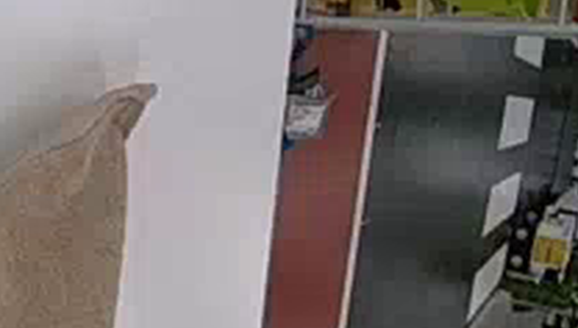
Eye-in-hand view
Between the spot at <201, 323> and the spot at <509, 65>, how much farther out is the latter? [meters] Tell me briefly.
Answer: The spot at <509, 65> sits 5.67 meters further back.
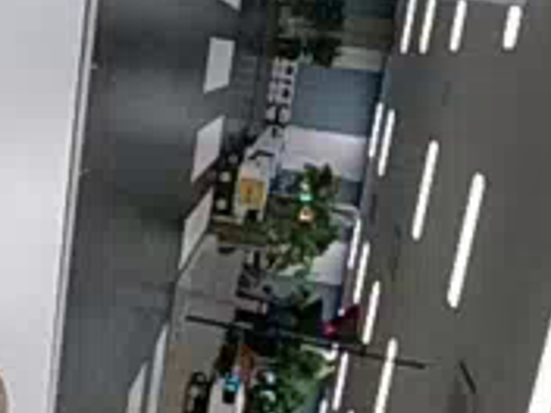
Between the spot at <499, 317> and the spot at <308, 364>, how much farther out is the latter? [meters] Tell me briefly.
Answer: The spot at <308, 364> sits 6.78 meters further back.
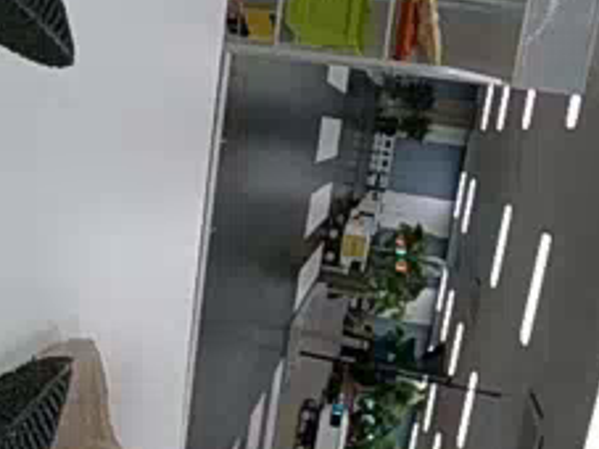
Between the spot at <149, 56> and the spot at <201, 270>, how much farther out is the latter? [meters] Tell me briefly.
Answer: The spot at <201, 270> sits 2.82 meters further back.
